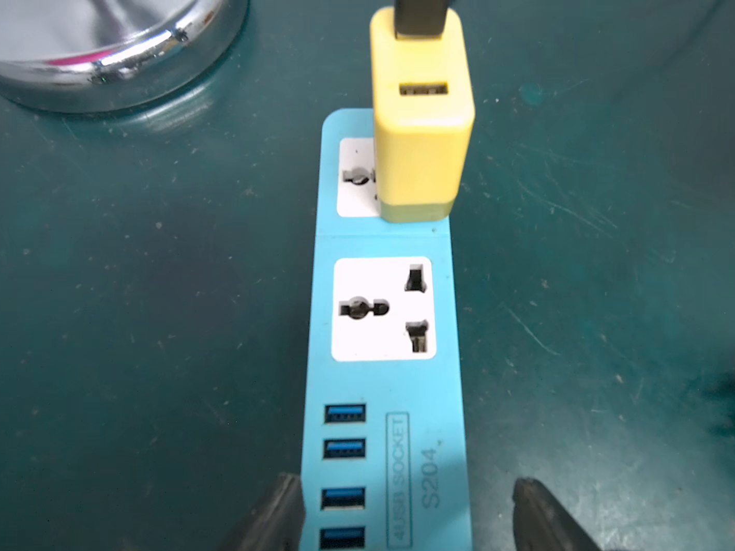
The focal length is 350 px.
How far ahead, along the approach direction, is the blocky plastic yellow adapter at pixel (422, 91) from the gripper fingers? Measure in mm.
Approximately 40 mm.
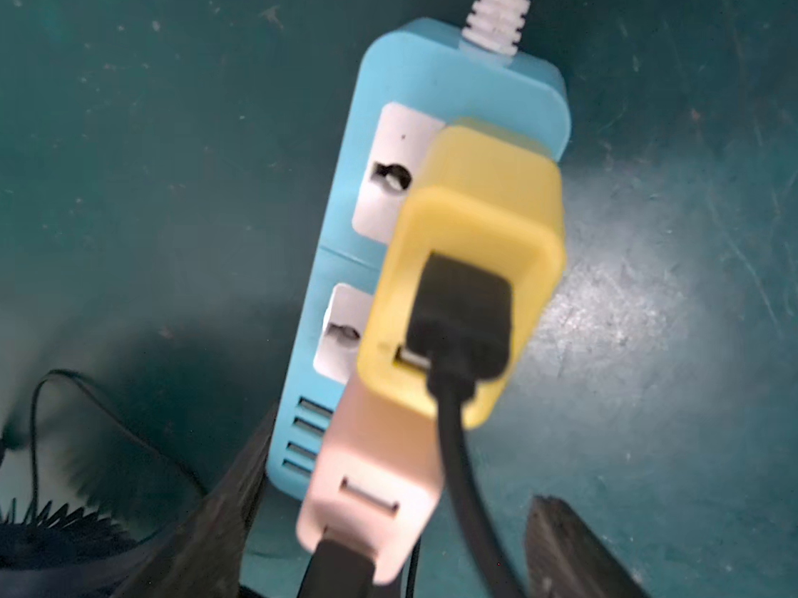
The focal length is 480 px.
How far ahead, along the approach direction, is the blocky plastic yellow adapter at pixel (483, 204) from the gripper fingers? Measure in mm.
Approximately 15 mm.
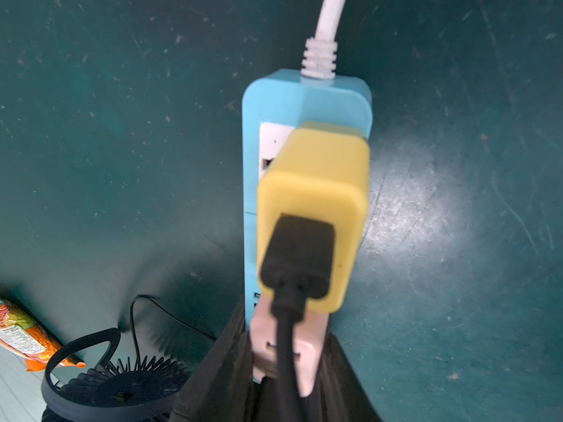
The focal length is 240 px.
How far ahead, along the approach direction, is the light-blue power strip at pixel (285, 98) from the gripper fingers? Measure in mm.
Approximately 30 mm.
